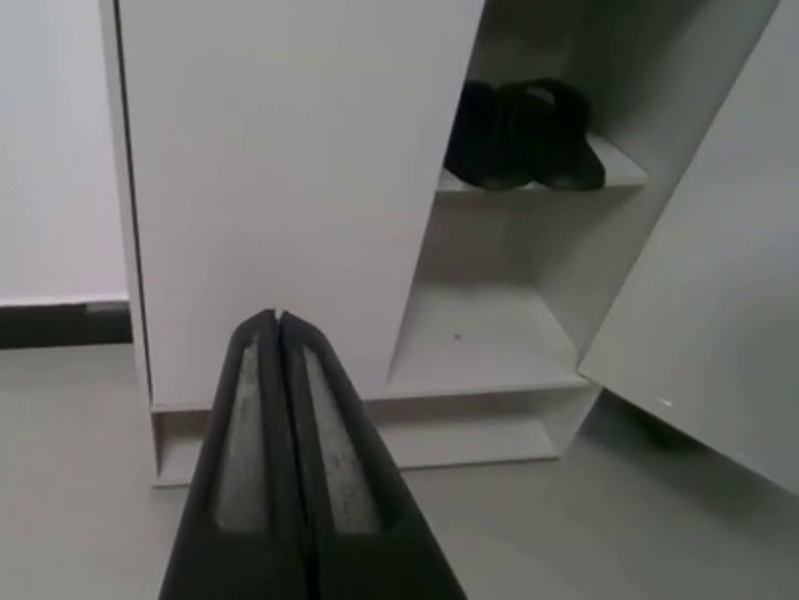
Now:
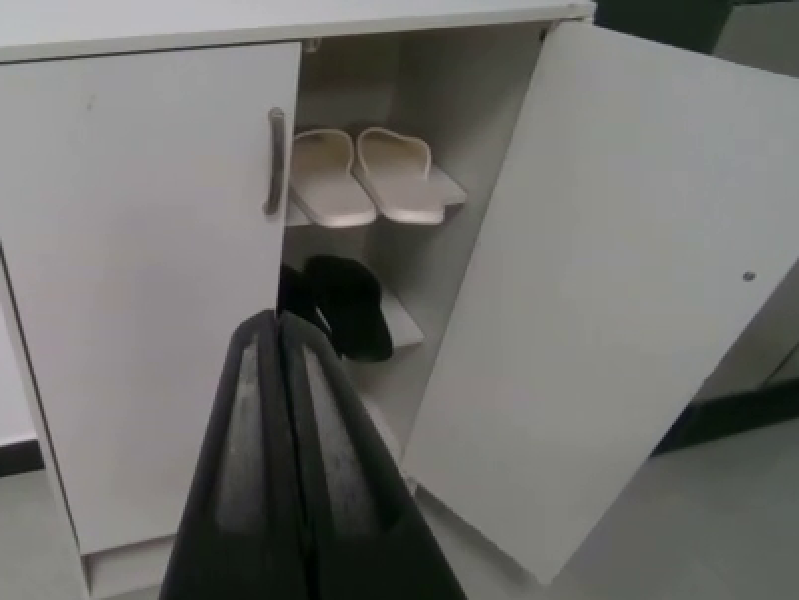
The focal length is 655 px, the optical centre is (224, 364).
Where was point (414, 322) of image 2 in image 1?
[632, 162]
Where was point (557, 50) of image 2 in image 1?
out of view
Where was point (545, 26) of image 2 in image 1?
out of view
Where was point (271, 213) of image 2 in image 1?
out of view
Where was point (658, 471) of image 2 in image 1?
out of view
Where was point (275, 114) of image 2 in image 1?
out of view
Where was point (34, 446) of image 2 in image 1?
[118, 311]
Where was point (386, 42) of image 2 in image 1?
out of view
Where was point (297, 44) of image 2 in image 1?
out of view
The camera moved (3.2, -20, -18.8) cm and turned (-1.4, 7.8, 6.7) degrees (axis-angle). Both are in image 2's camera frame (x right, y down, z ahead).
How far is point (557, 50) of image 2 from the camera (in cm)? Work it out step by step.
Same point in image 1: out of view, so can't triangulate
Estimated depth ≈ 53.1 cm
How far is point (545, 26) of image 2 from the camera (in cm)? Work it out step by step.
Same point in image 1: out of view, so can't triangulate
Estimated depth ≈ 53.7 cm
